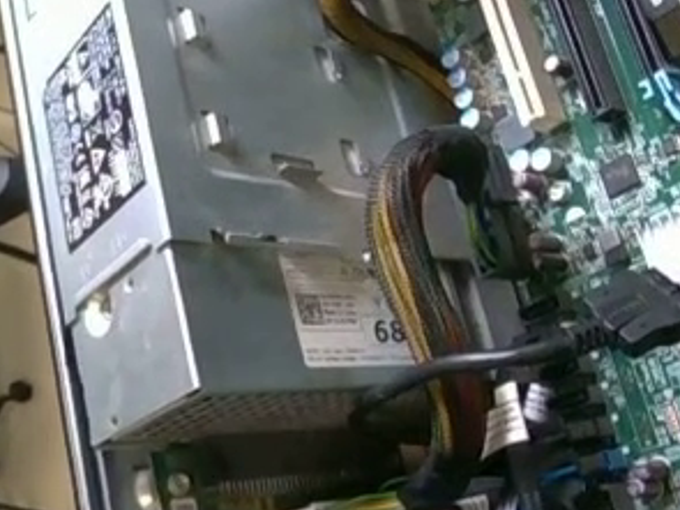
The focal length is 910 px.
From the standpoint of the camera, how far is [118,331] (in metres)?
0.274

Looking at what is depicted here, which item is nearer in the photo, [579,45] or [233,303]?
[233,303]

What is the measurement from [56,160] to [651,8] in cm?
18.6

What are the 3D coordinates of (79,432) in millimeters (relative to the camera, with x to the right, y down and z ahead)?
(-84, 57, 282)

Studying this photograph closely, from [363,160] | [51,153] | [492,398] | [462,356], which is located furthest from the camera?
[363,160]

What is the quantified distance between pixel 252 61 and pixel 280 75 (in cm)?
1.2

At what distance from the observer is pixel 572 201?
1.102ft

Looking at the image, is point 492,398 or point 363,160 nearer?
point 492,398

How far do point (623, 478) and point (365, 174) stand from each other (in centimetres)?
13.5

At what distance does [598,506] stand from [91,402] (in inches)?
6.71

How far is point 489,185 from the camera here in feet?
1.082

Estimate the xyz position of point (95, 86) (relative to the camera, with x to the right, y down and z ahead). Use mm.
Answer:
(-79, -54, 290)

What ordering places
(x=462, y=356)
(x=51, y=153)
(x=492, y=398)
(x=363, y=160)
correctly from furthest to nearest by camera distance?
(x=363, y=160) → (x=51, y=153) → (x=492, y=398) → (x=462, y=356)

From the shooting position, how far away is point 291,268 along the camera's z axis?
28.5 centimetres

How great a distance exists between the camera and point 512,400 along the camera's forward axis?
286 millimetres

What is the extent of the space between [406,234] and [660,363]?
9.7 centimetres

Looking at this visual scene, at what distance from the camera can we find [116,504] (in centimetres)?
28.2

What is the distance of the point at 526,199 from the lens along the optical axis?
1.135ft

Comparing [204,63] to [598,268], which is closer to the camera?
[204,63]

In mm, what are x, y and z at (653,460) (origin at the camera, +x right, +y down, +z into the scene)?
(101, 67, 305)

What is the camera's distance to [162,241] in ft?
0.842

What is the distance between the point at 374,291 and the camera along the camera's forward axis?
0.308 meters

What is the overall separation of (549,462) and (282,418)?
86mm
